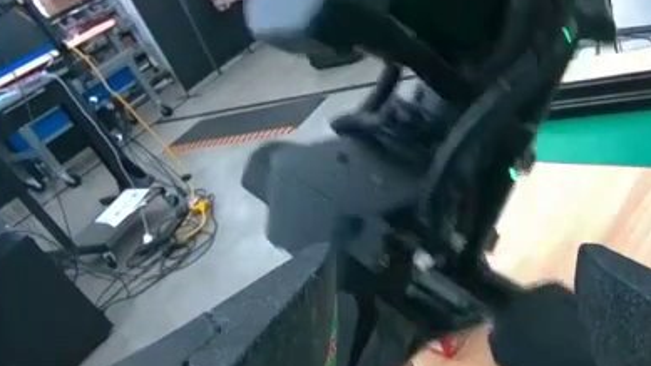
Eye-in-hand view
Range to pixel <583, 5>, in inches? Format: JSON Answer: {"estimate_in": 8.1}
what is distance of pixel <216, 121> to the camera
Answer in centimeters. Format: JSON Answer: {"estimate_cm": 459.1}
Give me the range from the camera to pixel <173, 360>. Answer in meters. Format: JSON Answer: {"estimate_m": 0.065}
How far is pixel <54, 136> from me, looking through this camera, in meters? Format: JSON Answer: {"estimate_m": 4.482}
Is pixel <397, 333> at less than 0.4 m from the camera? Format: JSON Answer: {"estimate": true}
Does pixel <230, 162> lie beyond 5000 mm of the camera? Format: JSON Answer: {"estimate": false}
